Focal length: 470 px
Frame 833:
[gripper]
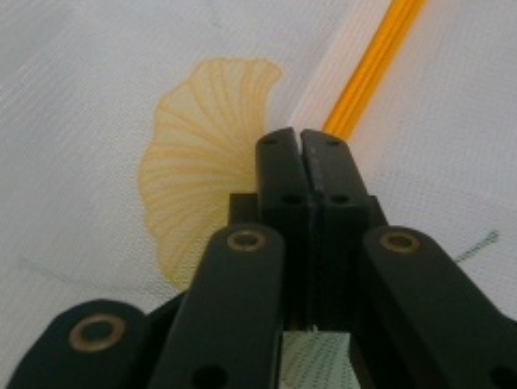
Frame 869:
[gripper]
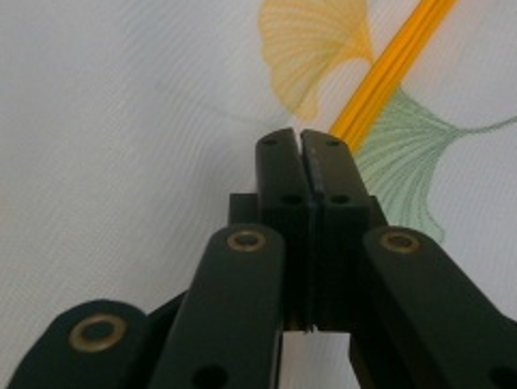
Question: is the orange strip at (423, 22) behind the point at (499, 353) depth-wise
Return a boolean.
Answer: True

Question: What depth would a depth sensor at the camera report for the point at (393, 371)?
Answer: 6.7 centimetres.

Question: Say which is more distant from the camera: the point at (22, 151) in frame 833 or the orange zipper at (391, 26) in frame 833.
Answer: The orange zipper at (391, 26) in frame 833.

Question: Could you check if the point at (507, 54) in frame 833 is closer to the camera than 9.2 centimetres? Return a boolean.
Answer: False

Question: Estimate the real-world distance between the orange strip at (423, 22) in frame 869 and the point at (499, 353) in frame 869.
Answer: 11.0 centimetres.

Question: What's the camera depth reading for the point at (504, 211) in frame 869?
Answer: 12.4 centimetres.

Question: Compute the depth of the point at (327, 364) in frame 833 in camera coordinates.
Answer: 9.6 centimetres.

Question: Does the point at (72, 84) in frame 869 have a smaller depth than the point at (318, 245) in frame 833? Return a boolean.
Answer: False

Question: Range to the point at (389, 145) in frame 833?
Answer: 12.0 centimetres.

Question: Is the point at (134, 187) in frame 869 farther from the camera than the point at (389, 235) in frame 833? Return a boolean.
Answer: True

